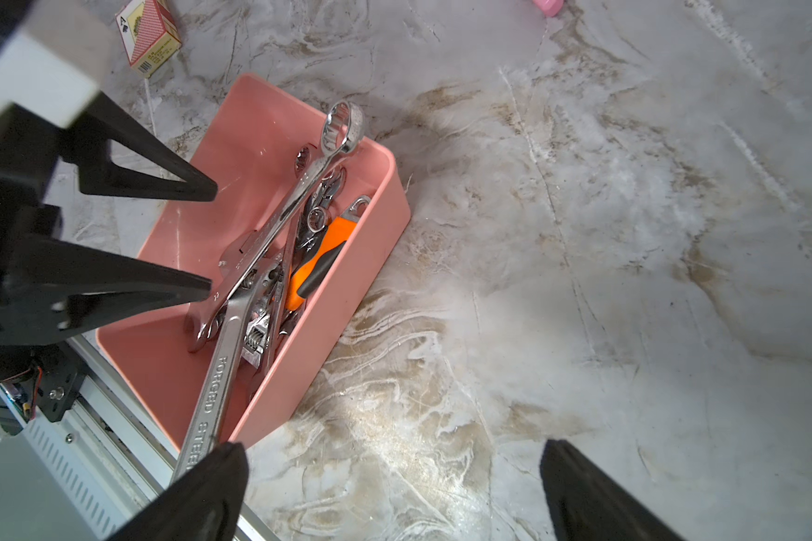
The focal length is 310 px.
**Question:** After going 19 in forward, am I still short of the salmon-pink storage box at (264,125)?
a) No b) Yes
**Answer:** a

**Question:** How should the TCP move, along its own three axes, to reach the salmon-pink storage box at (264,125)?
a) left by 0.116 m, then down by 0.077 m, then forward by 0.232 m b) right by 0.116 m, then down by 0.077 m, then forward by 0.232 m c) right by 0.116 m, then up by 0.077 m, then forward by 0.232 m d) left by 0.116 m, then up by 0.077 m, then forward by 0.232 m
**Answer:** d

